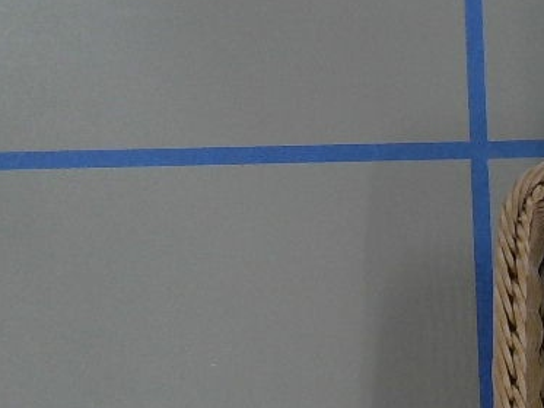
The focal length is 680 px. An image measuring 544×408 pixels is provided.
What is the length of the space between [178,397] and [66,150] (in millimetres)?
148

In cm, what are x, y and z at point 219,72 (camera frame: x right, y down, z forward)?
(-2.8, -7.2, 38.1)

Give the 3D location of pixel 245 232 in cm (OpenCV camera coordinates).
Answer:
(-1.4, 1.6, 37.0)

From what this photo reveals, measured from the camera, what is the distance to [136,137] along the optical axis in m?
0.38

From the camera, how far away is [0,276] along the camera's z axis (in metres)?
0.38

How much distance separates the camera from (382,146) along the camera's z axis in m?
0.37

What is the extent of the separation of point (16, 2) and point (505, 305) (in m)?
0.31

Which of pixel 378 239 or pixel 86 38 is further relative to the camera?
pixel 86 38

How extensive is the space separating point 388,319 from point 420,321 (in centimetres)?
1.7

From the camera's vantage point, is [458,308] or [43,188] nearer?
[458,308]

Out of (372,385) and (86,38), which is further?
(86,38)

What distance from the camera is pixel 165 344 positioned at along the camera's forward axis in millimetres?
368

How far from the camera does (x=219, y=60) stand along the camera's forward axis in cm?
38.2

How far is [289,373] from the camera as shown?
1.179ft

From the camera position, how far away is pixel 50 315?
377 millimetres

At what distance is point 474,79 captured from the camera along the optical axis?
0.37 m

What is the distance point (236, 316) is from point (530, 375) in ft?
0.50

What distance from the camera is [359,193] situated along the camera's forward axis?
1.200 feet

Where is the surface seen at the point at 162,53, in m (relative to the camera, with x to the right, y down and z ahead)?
(-0.060, -0.083, 0.385)

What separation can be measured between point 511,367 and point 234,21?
23.4 cm

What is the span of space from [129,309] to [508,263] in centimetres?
20.1
